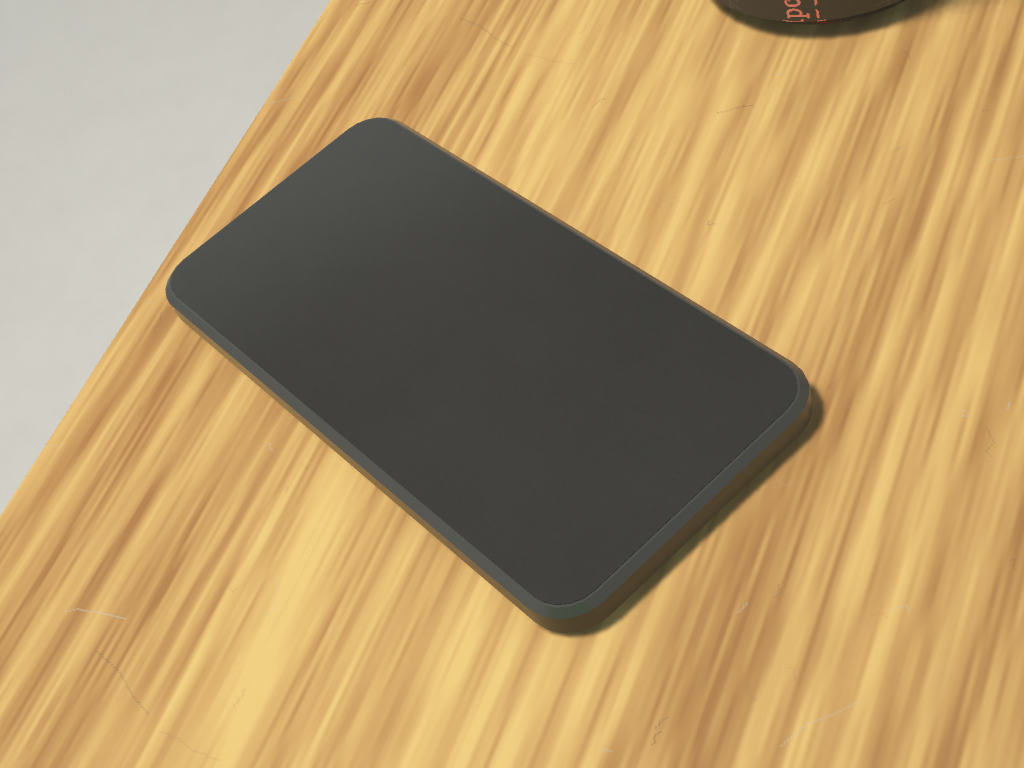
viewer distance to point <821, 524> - 12.1 inches
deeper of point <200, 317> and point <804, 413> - Point <200, 317>
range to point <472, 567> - 12.5 inches
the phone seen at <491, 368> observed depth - 13.4 inches
